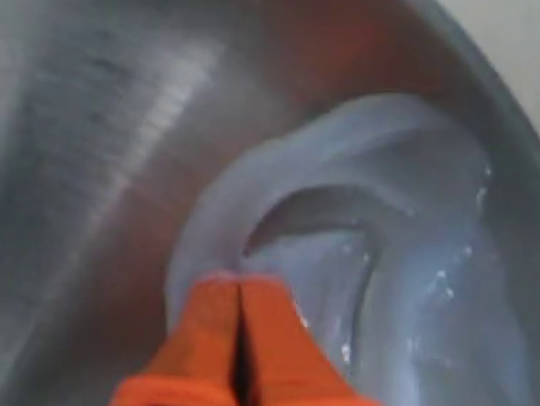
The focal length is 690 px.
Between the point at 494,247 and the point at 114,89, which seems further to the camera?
the point at 494,247

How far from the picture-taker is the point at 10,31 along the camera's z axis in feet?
0.33

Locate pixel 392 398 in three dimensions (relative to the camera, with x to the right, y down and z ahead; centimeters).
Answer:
(2.3, 3.6, 13.6)

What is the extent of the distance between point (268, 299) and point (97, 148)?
0.118 feet

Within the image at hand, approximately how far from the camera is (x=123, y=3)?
0.10 meters

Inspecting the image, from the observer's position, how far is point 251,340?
0.320 ft

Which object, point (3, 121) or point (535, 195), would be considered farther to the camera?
point (535, 195)

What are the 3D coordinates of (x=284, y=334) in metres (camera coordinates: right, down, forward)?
(0.002, 0.018, 0.098)

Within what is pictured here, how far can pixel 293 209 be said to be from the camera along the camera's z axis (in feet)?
0.39

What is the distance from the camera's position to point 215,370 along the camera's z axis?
3.46 inches

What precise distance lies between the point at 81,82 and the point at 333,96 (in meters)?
0.04

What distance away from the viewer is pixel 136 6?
0.10 m

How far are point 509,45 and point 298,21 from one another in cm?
3.7

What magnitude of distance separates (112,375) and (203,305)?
27mm

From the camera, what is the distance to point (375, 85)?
0.377 feet

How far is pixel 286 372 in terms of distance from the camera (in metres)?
0.09

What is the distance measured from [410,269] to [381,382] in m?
0.02

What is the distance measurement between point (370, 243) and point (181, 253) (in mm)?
33

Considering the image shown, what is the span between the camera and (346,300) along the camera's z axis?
127 millimetres

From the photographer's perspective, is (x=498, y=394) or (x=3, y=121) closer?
(x=3, y=121)

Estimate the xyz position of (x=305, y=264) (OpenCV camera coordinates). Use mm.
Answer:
(6, 11, 123)
